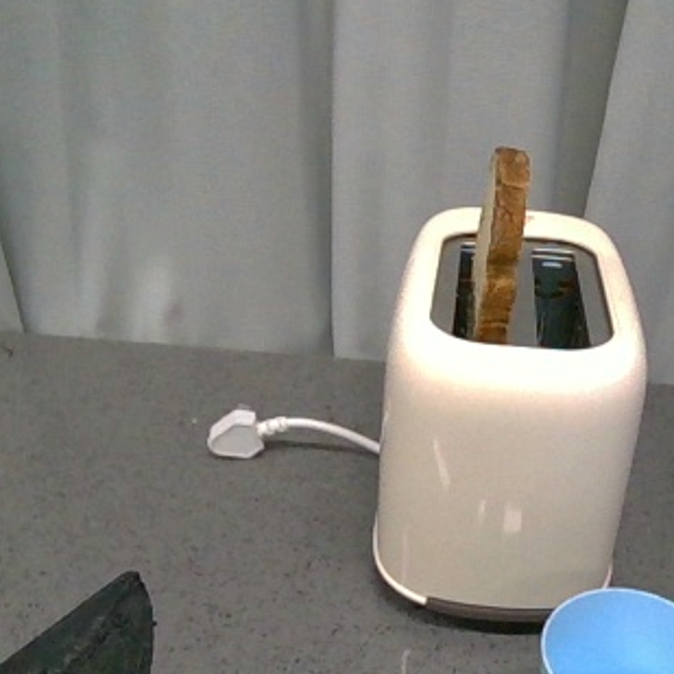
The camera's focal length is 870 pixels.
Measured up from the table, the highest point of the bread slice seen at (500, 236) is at 236 millimeters.
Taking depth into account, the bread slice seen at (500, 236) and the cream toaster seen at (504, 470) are 110 millimeters apart.
